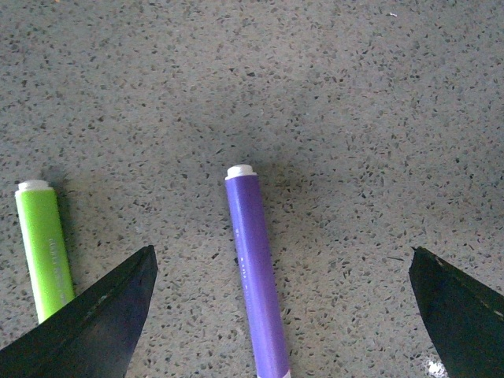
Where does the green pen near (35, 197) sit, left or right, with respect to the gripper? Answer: left
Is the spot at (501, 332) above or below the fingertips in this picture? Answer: below
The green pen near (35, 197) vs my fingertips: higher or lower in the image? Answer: higher
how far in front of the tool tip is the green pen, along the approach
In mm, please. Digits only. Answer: 46
